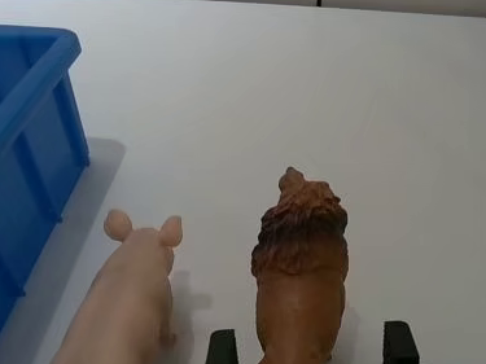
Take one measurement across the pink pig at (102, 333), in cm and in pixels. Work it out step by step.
True span ≈ 2.8 cm
Endpoints: (71, 324), (159, 350)
Span in the image = √((159 - 71)² + (350 - 324)²) = 92 px
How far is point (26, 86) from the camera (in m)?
0.218
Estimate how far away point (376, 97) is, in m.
0.360
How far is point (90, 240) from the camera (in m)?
0.251
